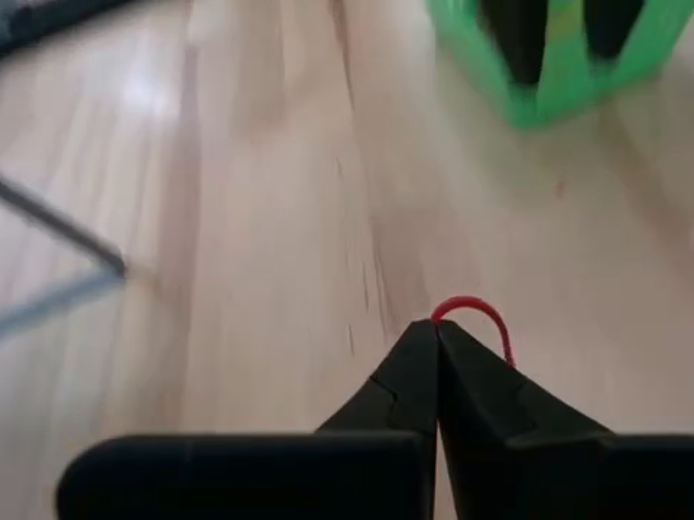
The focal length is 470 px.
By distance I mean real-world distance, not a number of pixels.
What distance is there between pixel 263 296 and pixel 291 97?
161 millimetres

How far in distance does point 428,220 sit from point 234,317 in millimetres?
117

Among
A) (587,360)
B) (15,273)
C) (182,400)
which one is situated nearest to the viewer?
(587,360)

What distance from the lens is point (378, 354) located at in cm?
21.7

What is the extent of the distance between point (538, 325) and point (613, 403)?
42 mm

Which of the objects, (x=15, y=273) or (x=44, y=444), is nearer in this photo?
(x=44, y=444)

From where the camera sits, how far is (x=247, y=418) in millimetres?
226

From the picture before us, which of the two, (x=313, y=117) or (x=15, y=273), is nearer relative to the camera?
(x=313, y=117)

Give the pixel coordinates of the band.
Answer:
[473, 309]

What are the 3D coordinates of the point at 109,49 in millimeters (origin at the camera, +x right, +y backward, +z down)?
(-237, -494, -212)

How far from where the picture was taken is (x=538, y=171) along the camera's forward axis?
235 mm

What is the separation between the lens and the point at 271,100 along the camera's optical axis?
1.147ft

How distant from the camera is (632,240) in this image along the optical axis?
0.649 ft

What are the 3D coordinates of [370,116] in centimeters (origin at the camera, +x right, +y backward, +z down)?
(1.6, -30.3, -9.3)

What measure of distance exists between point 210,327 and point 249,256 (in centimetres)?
4.6

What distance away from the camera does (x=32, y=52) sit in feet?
1.844

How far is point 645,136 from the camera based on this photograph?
0.221m

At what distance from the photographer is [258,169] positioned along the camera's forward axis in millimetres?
316
